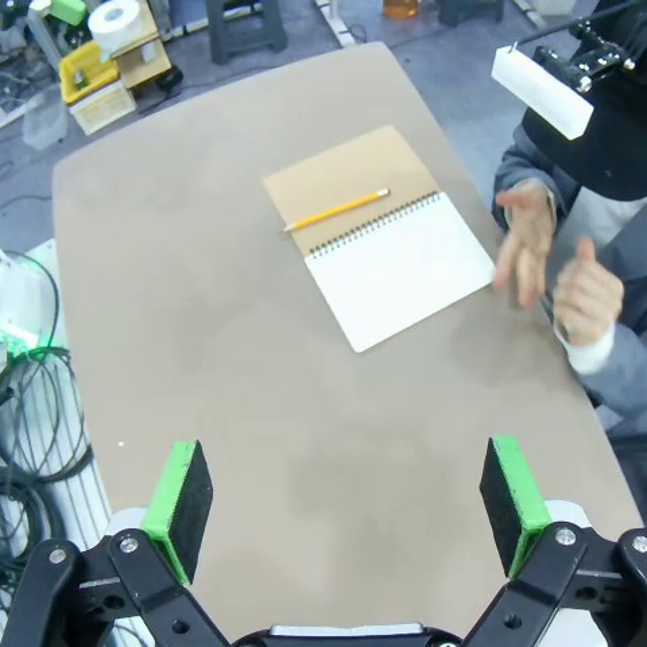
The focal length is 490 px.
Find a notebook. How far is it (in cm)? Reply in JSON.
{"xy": [402, 256], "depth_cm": 60.8}
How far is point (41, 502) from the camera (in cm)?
61.1
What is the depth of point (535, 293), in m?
0.56
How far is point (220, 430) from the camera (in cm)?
53.8
